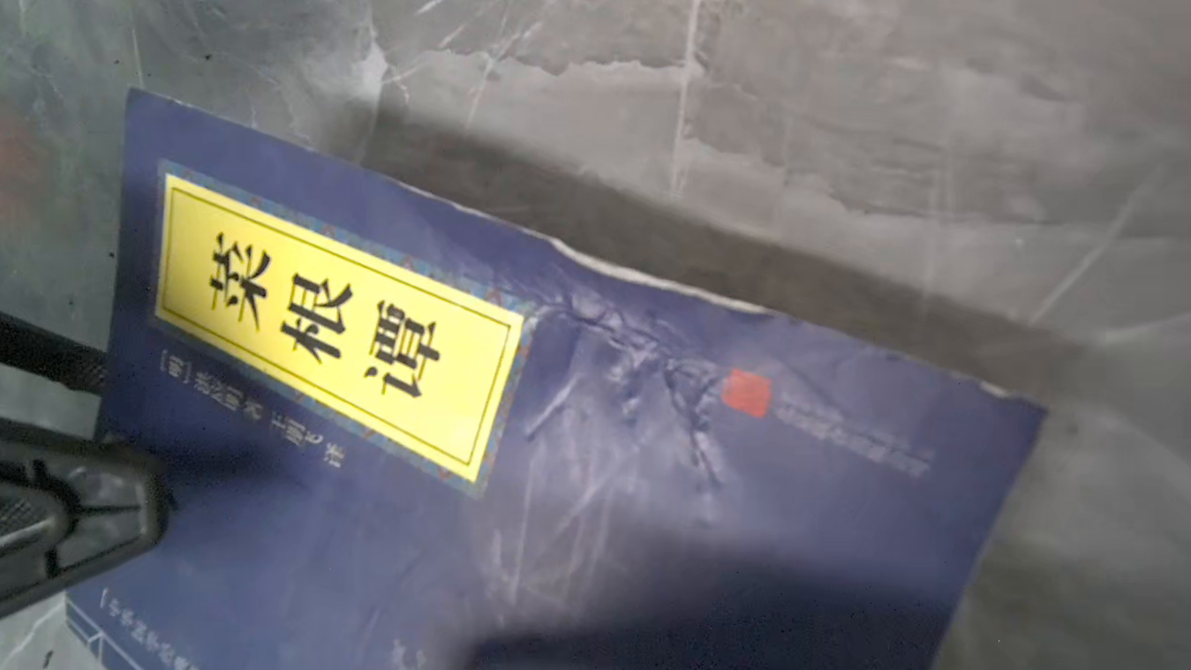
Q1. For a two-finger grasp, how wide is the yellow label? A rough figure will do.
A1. 30 mm or so.

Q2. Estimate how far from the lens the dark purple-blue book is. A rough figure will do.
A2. The depth is 97 mm.

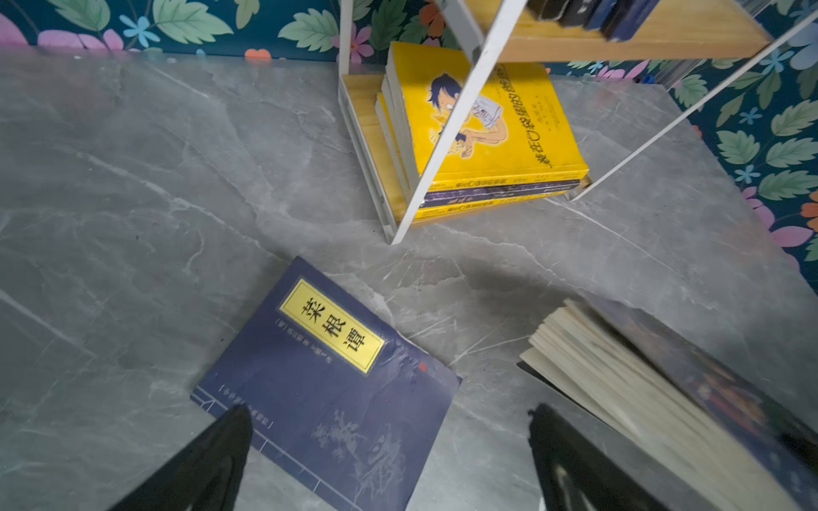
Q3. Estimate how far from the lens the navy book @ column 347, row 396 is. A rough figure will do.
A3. The depth is 240 mm.

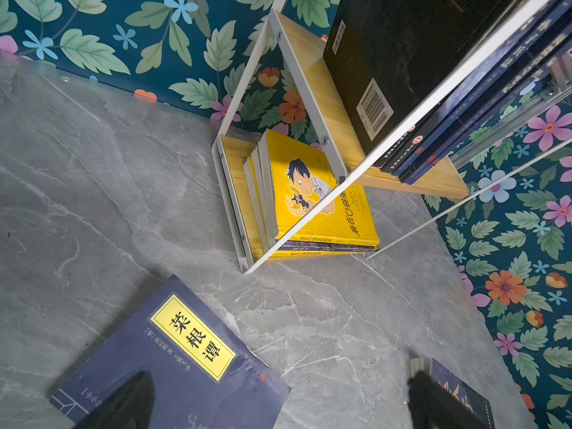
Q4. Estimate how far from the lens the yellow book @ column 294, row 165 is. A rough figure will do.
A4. The depth is 377 mm.

